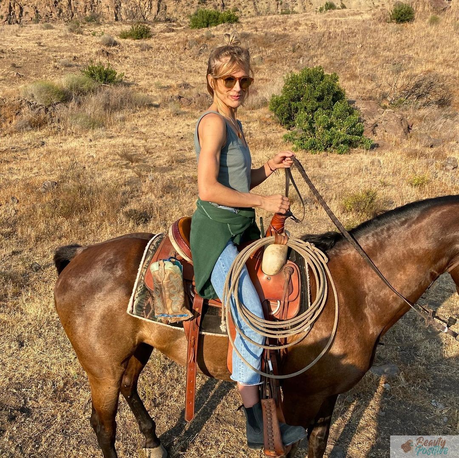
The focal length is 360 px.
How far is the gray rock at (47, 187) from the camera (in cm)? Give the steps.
Edge pixels: (39, 188), (58, 184)
Physical size ≈ 42.1 cm
Size in pixels = √((58 − 39)² + (188 − 184)²) = 19 px
Distance from the camera = focal length × physical size / size in pixels = 360 × 42.1 / 19 = 797.7 cm
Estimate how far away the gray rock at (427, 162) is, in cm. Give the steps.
Edge pixels: (422, 160), (434, 163)
Physical size ≈ 32.7 cm
Size in pixels = √((434 − 422)² + (163 − 160)²) = 12 px
Distance from the camera = focal length × physical size / size in pixels = 360 × 32.7 / 12 = 981.0 cm
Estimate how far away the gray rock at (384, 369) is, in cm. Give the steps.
Edge pixels: (371, 372), (399, 368)
Physical size ≈ 30.7 cm
Size in pixels = √((399 − 371)² + (372 − 368)²) = 28 px
Distance from the camera = focal length × physical size / size in pixels = 360 × 30.7 / 28 = 394.7 cm
